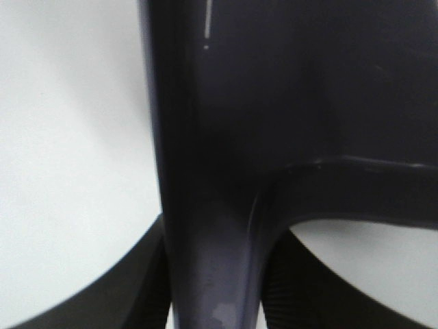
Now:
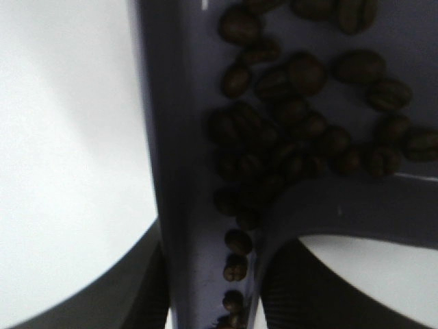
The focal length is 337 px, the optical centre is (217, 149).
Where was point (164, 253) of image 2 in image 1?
on the gripper
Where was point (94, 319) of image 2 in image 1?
on the gripper
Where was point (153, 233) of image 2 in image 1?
on the gripper
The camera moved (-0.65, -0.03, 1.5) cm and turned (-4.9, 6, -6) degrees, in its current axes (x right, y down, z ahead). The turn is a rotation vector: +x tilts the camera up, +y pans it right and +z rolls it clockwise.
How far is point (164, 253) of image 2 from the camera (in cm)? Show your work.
Same point in image 1: it moves with the camera, so can't triangulate
Depth by eye ≈ 9.5 cm
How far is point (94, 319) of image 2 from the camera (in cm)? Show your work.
Same point in image 1: it moves with the camera, so can't triangulate
Depth by eye ≈ 6.1 cm
